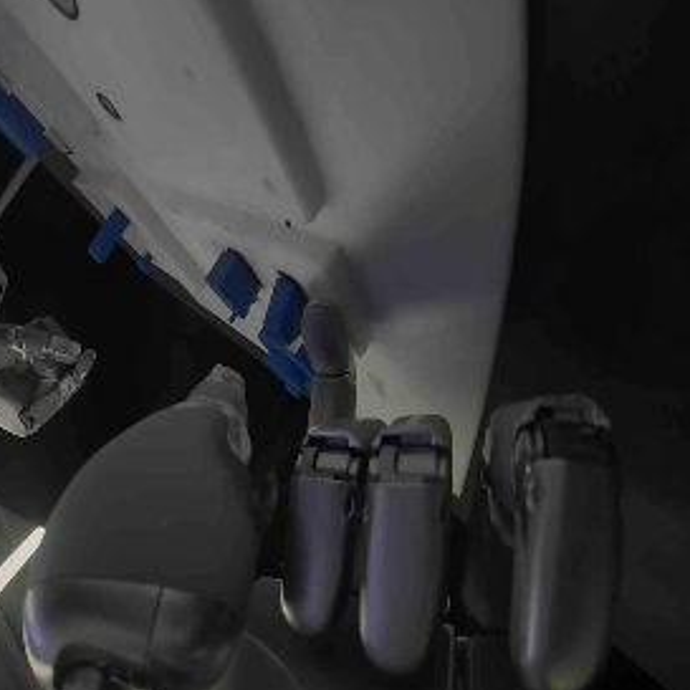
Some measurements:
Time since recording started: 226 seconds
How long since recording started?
226 seconds
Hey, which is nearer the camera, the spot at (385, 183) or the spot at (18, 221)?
the spot at (385, 183)
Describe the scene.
A grey robotic hand reaches toward a large pale panel with several small blue pieces along its edge. Part of another robotic hand shows at the left. The scene is dim, with a mostly black background.
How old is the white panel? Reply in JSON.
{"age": null, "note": "can't tell from the photo"}
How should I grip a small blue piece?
Pinch it gently by its sides between thumb and fingertip, taking care not to knock the pieces next to it.
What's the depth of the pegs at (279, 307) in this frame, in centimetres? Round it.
14 cm
